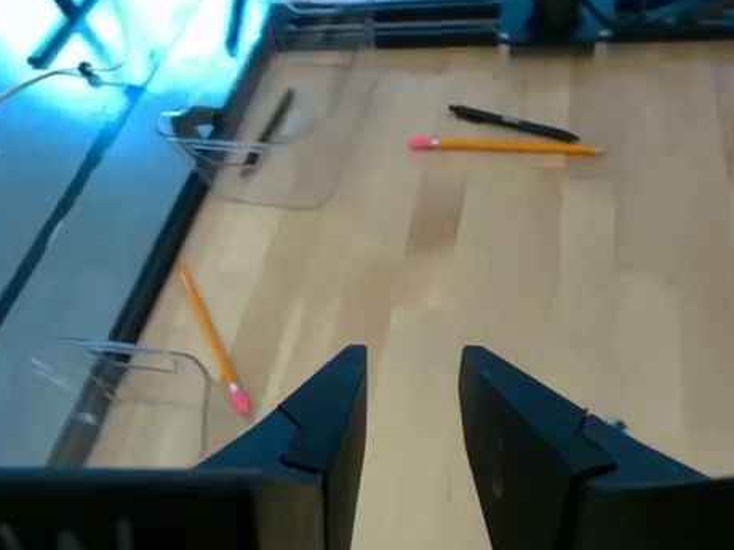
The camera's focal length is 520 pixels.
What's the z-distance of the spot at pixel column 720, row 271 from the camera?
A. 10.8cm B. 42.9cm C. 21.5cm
B. 42.9cm
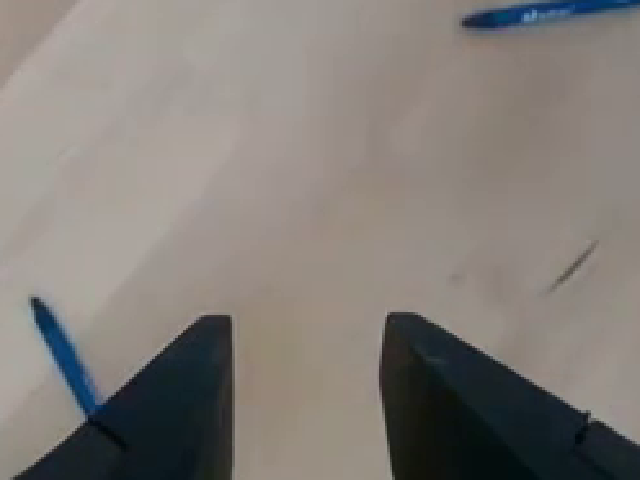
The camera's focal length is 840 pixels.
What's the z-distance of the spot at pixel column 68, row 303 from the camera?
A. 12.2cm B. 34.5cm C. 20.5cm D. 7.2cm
B. 34.5cm
